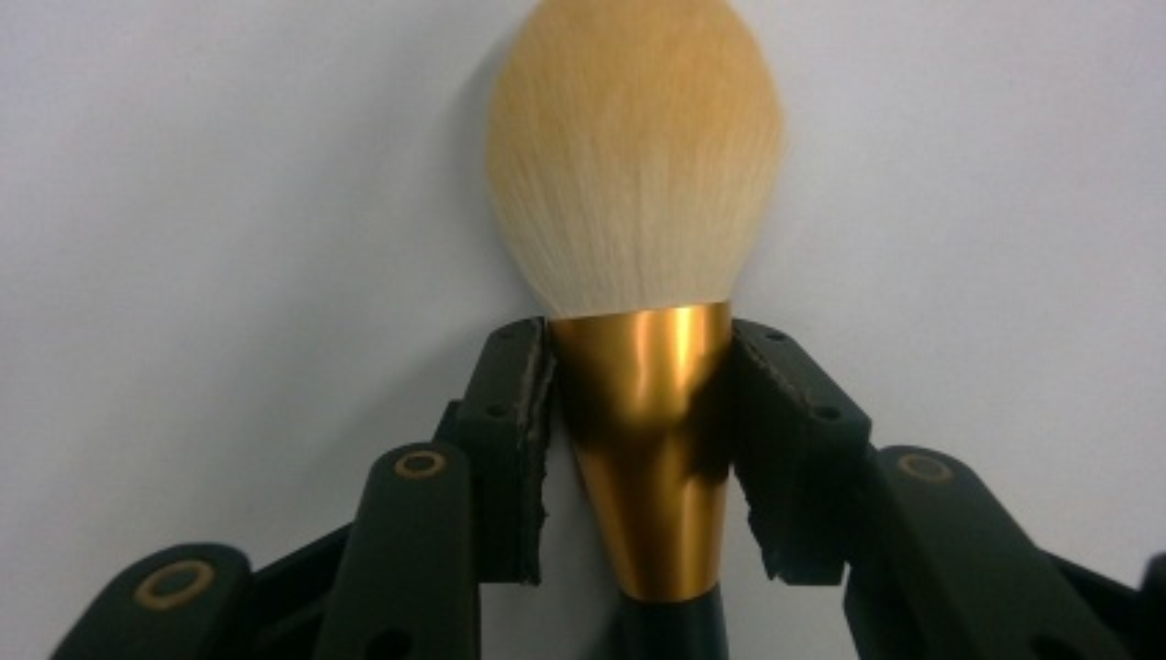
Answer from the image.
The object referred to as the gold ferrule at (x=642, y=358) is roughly 4.1 centimetres long.
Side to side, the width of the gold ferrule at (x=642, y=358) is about 2.1 centimetres.
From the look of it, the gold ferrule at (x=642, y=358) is 7.7 centimetres from the camera.
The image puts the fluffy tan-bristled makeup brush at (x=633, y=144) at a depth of 6.9 centimetres.
